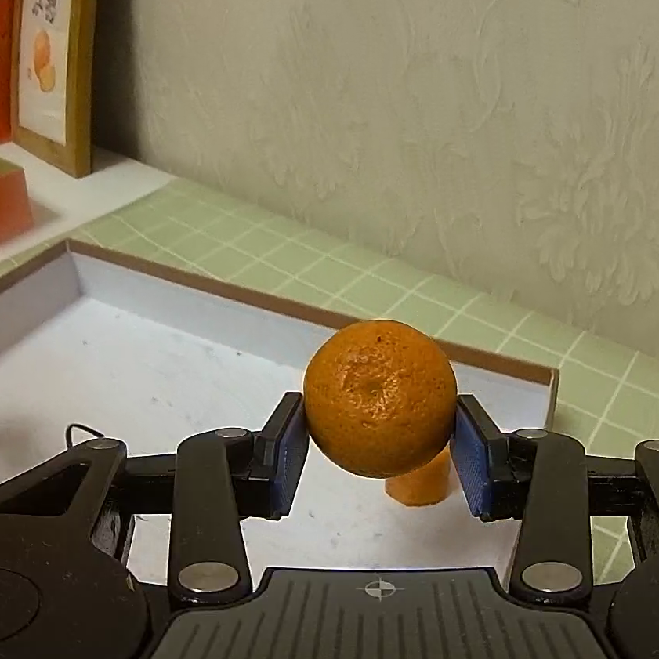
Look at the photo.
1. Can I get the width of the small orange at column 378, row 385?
About 0.035 m.
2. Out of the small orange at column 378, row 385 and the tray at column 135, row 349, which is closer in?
The small orange is in front.
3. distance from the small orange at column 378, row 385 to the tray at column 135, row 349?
~0.261 m
